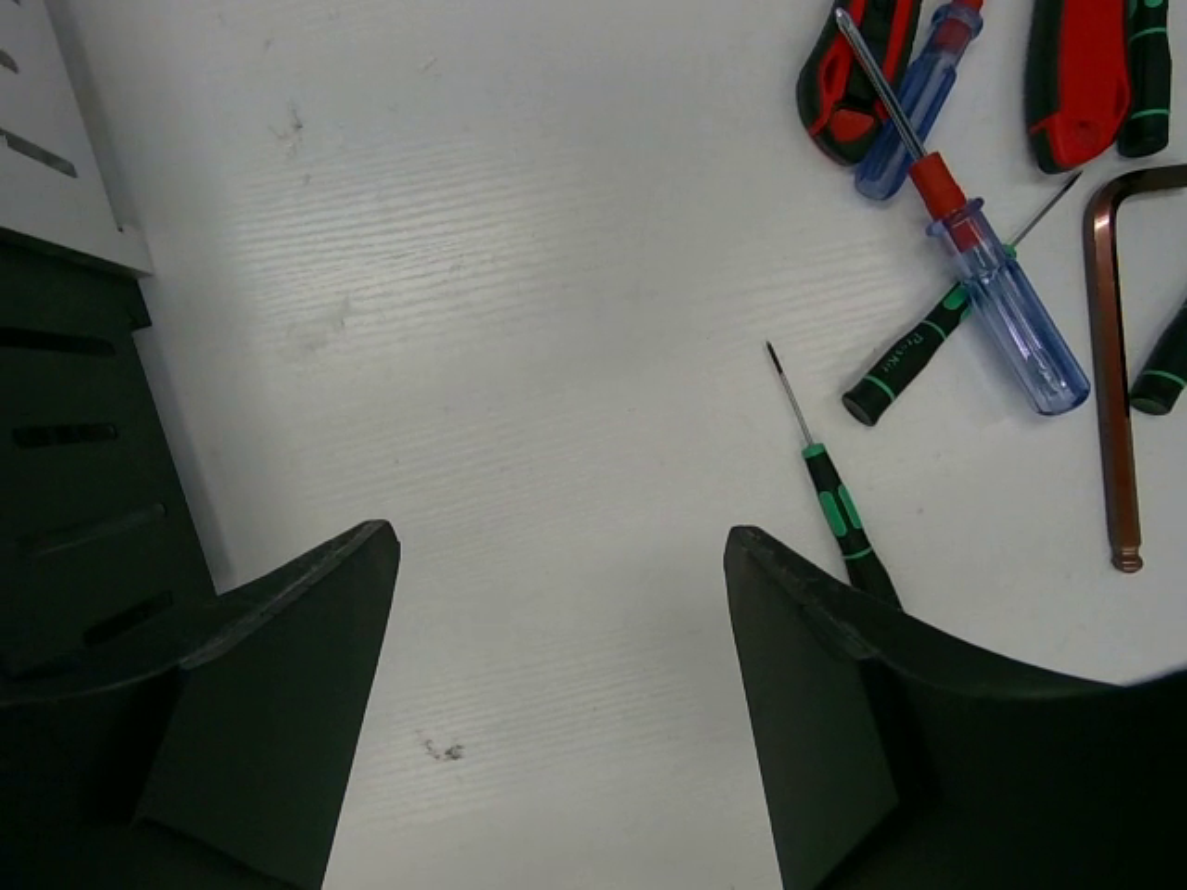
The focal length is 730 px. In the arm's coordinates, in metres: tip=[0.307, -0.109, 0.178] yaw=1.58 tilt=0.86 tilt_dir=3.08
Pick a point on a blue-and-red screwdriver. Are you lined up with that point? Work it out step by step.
Blue-and-red screwdriver: pixel (1021, 325)
Where the gripper would land, going straight down: (541, 486)
Offset right in the picture ≈ 0.192 m
Offset up in the picture ≈ 0.067 m
Picture right, in the arm's axes = (cos(yaw), sin(yaw)) = (cos(1.58), sin(1.58)) = (-0.009, 1.000)
Picture up, in the arm's axes = (-sin(yaw), cos(yaw)) = (-1.000, -0.009)
Move = offset right × picture right + offset up × picture up = 0.192 × (-0.009, 1.000) + 0.067 × (-1.000, -0.009) = (-0.069, 0.191) m
New position = tip + move = (0.307, -0.109) + (-0.069, 0.191) = (0.238, 0.082) m
Distance to move = √((-0.069)² + 0.191²) = 0.203 m
Lined up (within 0.02 m)? 0.203 ≥ 0.02, so no
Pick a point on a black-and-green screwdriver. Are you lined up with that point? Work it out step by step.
Black-and-green screwdriver: pixel (867, 573)
Where the gripper would land, going straight down: (541, 486)
Offset right in the picture ≈ 0.139 m
Offset up in the picture ≈ -0.036 m
Picture right, in the arm's axes = (cos(yaw), sin(yaw)) = (cos(1.58), sin(1.58)) = (-0.009, 1.000)
Picture up, in the arm's axes = (-sin(yaw), cos(yaw)) = (-1.000, -0.009)
Move = offset right × picture right + offset up × picture up = 0.139 × (-0.009, 1.000) + (-0.036) × (-1.000, -0.009) = (0.035, 0.139) m
New position = tip + move = (0.307, -0.109) + (0.035, 0.139) = (0.342, 0.030) m
Distance to move = √(0.035² + 0.139²) = 0.143 m
Lined up (within 0.02 m)? 0.143 ≥ 0.02, so no
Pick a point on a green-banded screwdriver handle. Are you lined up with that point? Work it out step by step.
Green-banded screwdriver handle: pixel (880, 388)
Where the gripper would land, going straight down: (541, 486)
Offset right in the picture ≈ 0.139 m
Offset up in the picture ≈ 0.042 m
Picture right, in the arm's axes = (cos(yaw), sin(yaw)) = (cos(1.58), sin(1.58)) = (-0.009, 1.000)
Picture up, in the arm's axes = (-sin(yaw), cos(yaw)) = (-1.000, -0.009)
Move = offset right × picture right + offset up × picture up = 0.139 × (-0.009, 1.000) + 0.042 × (-1.000, -0.009) = (-0.043, 0.139) m
New position = tip + move = (0.307, -0.109) + (-0.043, 0.139) = (0.264, 0.030) m
Distance to move = √((-0.043)² + 0.139²) = 0.145 m
Lined up (within 0.02 m)? 0.145 ≥ 0.02, so no
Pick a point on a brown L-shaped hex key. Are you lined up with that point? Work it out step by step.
Brown L-shaped hex key: pixel (1106, 203)
Where the gripper would land, going straight down: (541, 486)
Offset right in the picture ≈ 0.242 m
Offset up in the picture ≈ 0.123 m
Picture right, in the arm's axes = (cos(yaw), sin(yaw)) = (cos(1.58), sin(1.58)) = (-0.009, 1.000)
Picture up, in the arm's axes = (-sin(yaw), cos(yaw)) = (-1.000, -0.009)
Move = offset right × picture right + offset up × picture up = 0.242 × (-0.009, 1.000) + 0.123 × (-1.000, -0.009) = (-0.125, 0.241) m
New position = tip + move = (0.307, -0.109) + (-0.125, 0.241) = (0.182, 0.132) m
Distance to move = √((-0.125)² + 0.241²) = 0.271 m
Lined up (within 0.02 m)? 0.271 ≥ 0.02, so no
